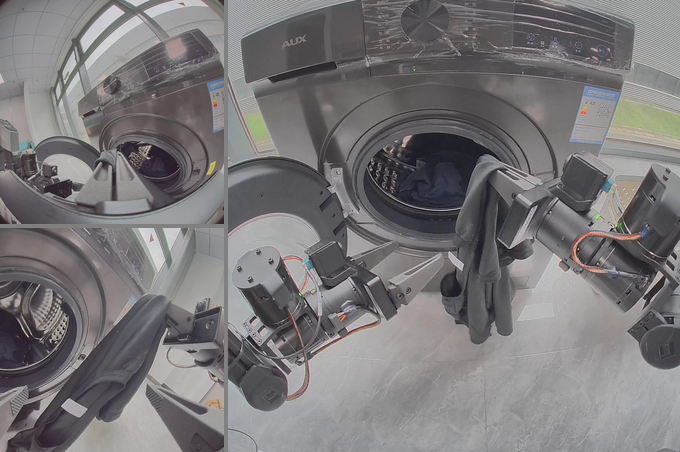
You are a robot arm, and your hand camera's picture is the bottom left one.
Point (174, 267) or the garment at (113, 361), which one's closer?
The garment at (113, 361), it seems.
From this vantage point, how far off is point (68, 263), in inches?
7.6 inches from the camera.
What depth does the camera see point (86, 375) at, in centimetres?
Approximately 15.5 centimetres.
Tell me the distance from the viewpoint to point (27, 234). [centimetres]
I'd estimate 11.7 centimetres.
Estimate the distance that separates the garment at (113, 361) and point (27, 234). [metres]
Looks like 0.219 metres.
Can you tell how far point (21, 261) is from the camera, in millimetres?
The depth is 138 millimetres.
